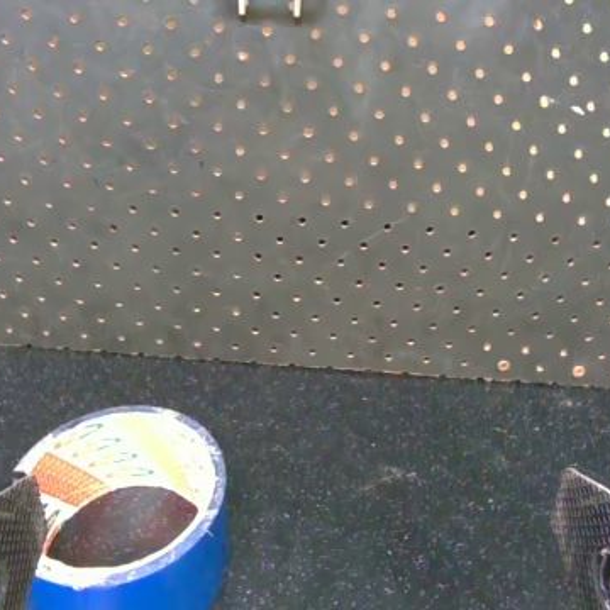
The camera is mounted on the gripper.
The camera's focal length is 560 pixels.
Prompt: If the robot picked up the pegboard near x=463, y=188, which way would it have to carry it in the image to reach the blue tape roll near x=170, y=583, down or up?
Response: down

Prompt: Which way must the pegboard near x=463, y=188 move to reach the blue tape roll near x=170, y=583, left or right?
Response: left

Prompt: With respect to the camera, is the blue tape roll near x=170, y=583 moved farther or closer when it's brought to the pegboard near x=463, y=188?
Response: farther

